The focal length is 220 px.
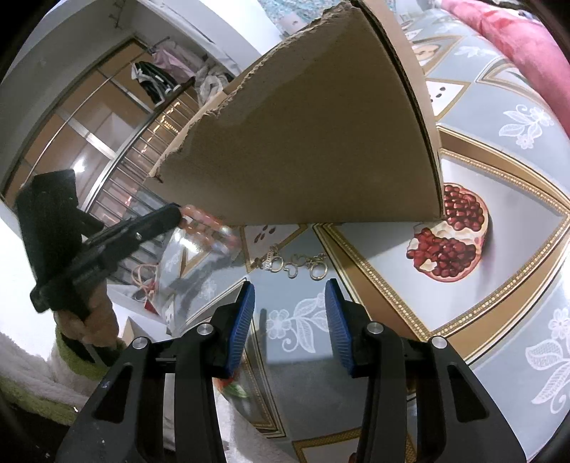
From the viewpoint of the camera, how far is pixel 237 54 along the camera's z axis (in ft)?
4.666

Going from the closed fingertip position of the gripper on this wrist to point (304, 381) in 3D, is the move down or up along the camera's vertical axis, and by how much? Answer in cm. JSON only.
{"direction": "down", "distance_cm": 4.9}

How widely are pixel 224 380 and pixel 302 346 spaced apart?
0.269ft

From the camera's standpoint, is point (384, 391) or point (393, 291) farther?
point (393, 291)

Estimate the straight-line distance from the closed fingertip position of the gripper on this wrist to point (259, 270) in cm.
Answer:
5.9

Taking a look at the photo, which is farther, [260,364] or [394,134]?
[260,364]

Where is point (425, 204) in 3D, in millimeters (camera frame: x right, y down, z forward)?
(69, -15, 97)

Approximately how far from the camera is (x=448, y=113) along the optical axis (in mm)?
127

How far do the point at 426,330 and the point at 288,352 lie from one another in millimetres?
83

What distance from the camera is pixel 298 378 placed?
0.110 metres

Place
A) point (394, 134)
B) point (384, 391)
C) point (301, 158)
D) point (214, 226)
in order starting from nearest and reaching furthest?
point (384, 391) → point (394, 134) → point (301, 158) → point (214, 226)

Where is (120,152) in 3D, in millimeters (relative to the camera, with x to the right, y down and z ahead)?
(-1969, -935, 1820)

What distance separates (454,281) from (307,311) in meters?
0.088

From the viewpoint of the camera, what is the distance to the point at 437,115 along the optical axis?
0.136 m

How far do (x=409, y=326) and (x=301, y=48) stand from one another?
0.402ft

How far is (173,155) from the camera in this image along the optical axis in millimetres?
134

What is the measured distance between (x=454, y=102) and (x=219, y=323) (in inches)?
9.18

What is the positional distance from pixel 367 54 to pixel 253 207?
14.6 cm

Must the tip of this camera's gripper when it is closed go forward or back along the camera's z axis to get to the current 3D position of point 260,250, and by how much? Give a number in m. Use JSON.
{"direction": "forward", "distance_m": 0.065}

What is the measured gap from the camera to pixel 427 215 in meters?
0.104

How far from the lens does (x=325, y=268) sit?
0.141 m

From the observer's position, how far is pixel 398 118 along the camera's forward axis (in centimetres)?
6.2

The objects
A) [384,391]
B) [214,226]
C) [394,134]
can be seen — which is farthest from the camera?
[214,226]

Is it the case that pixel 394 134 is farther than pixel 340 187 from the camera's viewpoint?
No

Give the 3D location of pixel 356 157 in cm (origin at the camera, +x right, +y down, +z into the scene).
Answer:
(2.8, -3.3, 8.8)

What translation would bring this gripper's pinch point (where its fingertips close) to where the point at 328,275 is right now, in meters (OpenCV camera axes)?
(0.022, -0.010, 0.007)

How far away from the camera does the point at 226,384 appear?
0.139m
